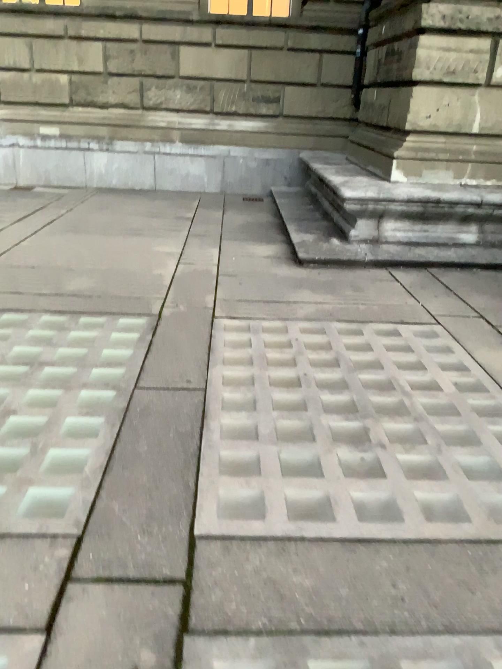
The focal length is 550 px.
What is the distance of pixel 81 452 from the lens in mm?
2457

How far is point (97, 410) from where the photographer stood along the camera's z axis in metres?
2.80

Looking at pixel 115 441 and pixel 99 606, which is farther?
pixel 115 441

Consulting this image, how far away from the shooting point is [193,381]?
314 centimetres

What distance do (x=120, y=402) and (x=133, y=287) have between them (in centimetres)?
189

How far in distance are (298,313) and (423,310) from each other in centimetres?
102

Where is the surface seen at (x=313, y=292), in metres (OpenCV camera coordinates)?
(0.55, -0.30, 4.74)

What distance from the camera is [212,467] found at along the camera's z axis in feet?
7.91

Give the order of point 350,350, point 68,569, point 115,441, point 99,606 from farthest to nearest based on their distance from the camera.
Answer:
point 350,350
point 115,441
point 68,569
point 99,606

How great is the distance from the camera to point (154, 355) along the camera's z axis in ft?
11.3

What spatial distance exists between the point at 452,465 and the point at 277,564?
103 centimetres

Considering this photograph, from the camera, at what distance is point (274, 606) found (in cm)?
173

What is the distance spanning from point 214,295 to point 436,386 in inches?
78.0

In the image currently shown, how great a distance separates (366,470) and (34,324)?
97.5 inches

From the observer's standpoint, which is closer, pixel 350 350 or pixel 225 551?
pixel 225 551

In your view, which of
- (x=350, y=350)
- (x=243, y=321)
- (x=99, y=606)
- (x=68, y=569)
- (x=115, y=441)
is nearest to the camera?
(x=99, y=606)

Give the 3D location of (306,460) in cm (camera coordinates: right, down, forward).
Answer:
(25, 60, 250)

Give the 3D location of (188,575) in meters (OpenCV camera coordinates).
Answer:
(-0.21, 0.82, 1.84)

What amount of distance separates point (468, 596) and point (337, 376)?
1.62 metres

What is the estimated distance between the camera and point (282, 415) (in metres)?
2.86

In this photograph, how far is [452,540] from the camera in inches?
80.6

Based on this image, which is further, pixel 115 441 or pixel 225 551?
pixel 115 441

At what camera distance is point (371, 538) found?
204cm
